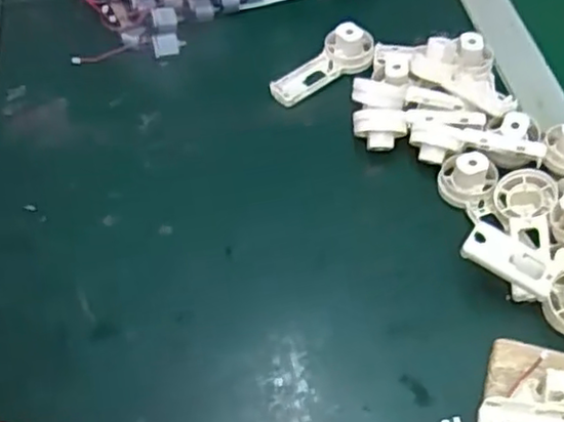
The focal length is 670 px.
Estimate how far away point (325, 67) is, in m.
0.515
